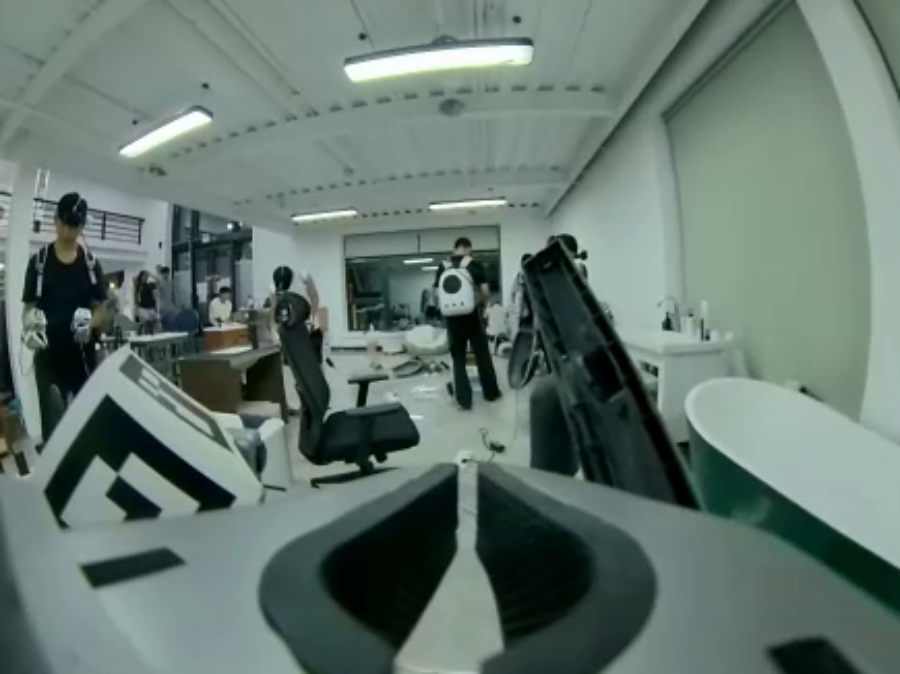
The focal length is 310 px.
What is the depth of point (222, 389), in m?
1.772
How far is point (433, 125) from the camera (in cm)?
299.5
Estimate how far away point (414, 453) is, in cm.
203.8
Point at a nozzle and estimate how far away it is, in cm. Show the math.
Location: (603, 379)
Edges: (561, 401), (636, 369)
Apparent size = √((636 − 561)² + (401 − 369)²) = 82 px
Real size ≈ 4.8 cm
Depth = focal length × real size / apparent size = 310 × 4.8 / 82 = 18.1 cm
